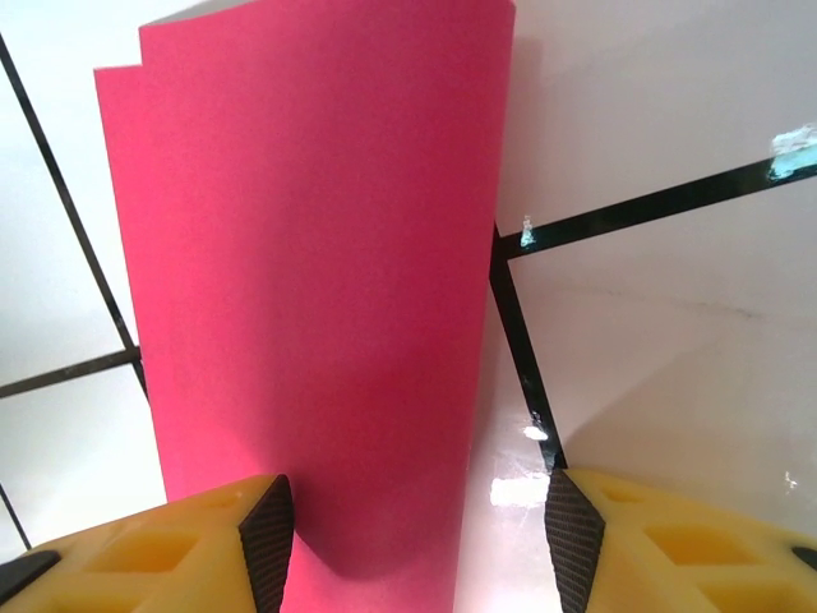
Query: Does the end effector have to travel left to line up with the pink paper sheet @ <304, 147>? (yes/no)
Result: Yes.
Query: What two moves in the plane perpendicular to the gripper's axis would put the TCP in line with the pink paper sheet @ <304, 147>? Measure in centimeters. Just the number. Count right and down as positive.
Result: -2.1, -5.8
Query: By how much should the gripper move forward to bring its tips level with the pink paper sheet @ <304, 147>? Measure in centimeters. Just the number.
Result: 2.9
